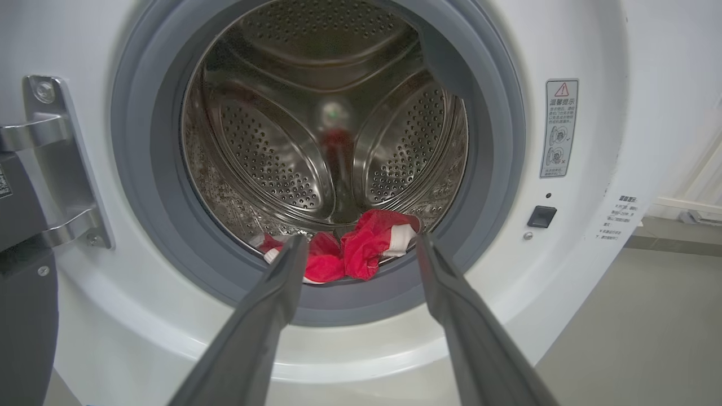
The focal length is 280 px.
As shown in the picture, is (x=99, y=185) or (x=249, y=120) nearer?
(x=99, y=185)

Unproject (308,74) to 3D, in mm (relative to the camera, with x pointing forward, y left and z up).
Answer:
(515, 98, 271)

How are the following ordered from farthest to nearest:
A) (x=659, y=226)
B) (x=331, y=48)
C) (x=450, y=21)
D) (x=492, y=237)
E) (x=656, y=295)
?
(x=659, y=226) > (x=656, y=295) > (x=331, y=48) > (x=492, y=237) > (x=450, y=21)

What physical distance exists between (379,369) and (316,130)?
0.450 meters

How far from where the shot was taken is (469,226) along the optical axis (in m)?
0.275

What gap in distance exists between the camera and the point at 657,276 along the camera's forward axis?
1152mm

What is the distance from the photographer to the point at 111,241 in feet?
0.803

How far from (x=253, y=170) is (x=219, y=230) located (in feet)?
1.029

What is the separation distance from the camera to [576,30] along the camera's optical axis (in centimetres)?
18.8

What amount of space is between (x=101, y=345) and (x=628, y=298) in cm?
147.6

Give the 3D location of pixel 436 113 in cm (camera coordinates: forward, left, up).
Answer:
(54.7, -15.1, 20.9)

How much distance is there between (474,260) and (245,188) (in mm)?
517

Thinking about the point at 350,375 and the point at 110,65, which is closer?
the point at 110,65

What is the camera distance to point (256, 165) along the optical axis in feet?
1.992

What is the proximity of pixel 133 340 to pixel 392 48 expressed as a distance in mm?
571

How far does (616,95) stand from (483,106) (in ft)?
0.331

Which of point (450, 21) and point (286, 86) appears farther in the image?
point (286, 86)

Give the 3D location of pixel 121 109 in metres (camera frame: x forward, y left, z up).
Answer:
(0.193, 0.174, 0.079)

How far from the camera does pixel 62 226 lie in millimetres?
204

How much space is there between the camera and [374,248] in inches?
14.05

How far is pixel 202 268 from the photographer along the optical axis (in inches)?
10.59

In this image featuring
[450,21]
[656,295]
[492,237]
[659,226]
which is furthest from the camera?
[659,226]

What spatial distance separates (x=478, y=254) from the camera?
0.282m
